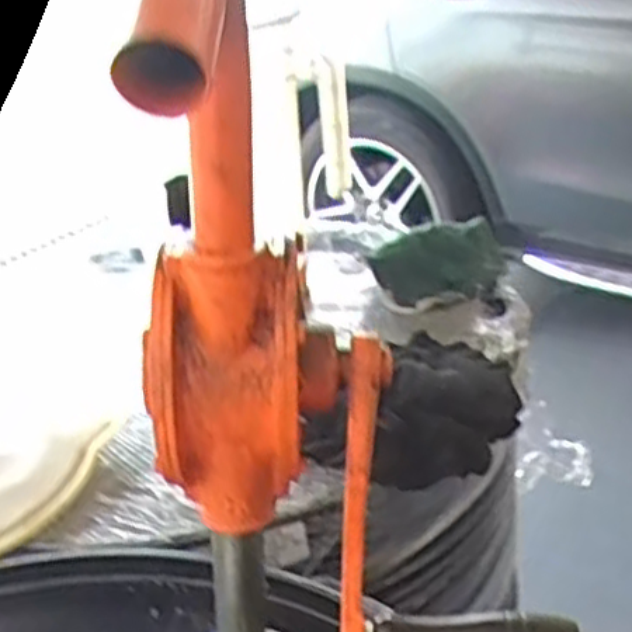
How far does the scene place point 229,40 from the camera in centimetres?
34.9

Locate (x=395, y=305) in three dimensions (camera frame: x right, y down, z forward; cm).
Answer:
(7.7, -1.0, 89.1)

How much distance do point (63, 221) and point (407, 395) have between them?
3.785ft

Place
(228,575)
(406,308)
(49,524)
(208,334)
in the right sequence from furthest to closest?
(406,308) → (49,524) → (228,575) → (208,334)

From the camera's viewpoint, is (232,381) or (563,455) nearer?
(232,381)

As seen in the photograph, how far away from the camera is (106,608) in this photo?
569mm

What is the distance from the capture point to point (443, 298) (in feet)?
2.971

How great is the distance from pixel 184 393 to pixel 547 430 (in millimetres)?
730

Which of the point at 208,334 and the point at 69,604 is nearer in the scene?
the point at 208,334

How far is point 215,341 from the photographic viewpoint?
0.392 metres

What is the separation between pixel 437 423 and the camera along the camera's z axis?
0.668 m

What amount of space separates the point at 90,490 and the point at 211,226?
0.348 metres

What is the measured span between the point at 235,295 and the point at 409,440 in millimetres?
308

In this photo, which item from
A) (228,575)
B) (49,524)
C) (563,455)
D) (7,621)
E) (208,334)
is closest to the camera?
(208,334)

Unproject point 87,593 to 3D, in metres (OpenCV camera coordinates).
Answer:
(-0.143, 0.174, 0.581)

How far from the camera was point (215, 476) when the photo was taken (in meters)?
0.421

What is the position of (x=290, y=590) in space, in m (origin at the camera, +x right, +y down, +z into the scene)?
(-0.016, 0.165, 0.550)

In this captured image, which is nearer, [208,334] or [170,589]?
[208,334]

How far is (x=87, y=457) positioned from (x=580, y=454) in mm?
611

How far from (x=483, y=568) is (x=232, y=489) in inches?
16.66

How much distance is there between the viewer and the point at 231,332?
1.278 ft

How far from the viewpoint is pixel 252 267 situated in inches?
15.17

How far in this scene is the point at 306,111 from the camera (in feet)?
2.938
